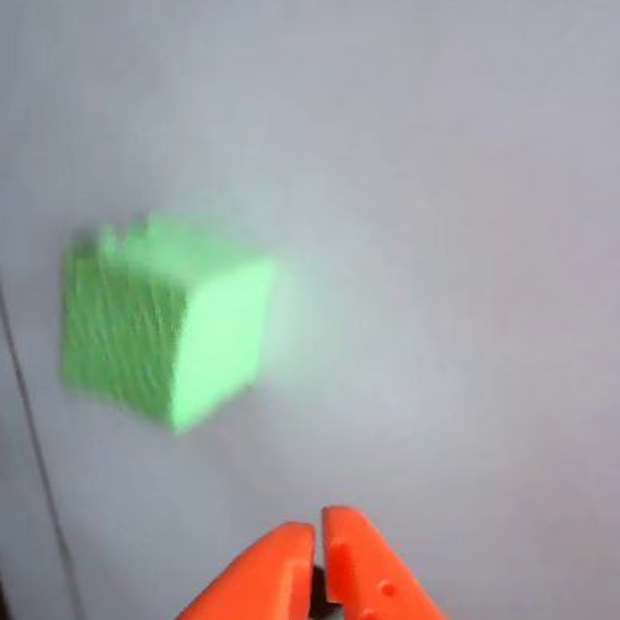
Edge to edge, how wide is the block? approx. 1.7 inches
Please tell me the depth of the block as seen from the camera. approx. 3.8 inches
